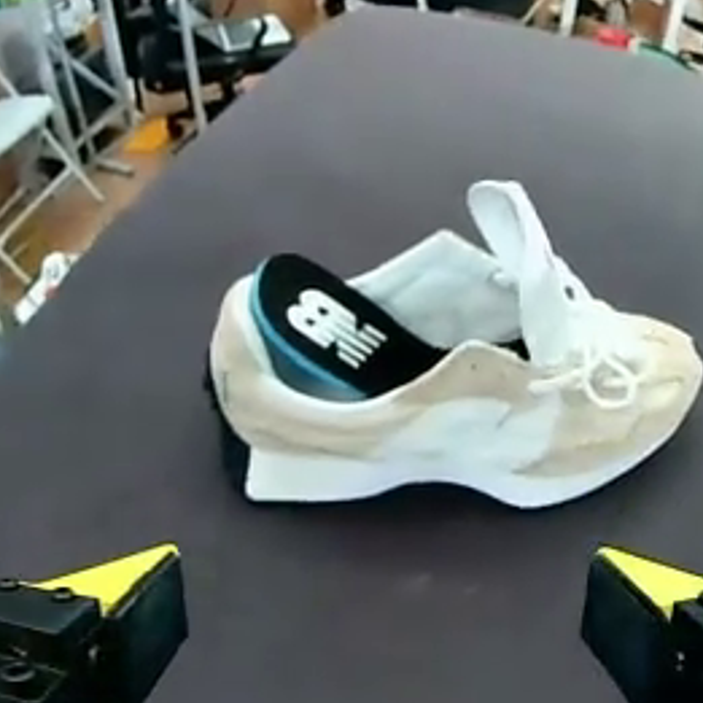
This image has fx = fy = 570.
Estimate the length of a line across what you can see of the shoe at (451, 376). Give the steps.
Physical span ≈ 14.4 cm
Opposite edges: (406, 252), (496, 500)
Span in pixels = sqrt((496 - 406)^2 + (500 - 252)^2) = 264 px
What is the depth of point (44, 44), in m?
1.46
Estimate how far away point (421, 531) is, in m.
0.30
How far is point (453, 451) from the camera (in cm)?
27.3
